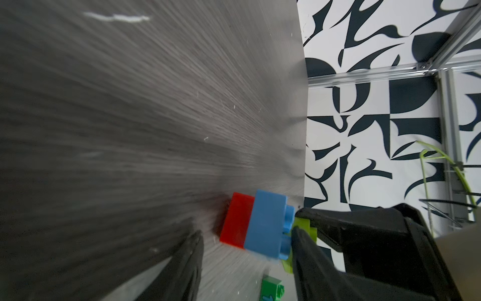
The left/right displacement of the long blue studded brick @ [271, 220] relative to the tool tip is 1.4 cm to the right.
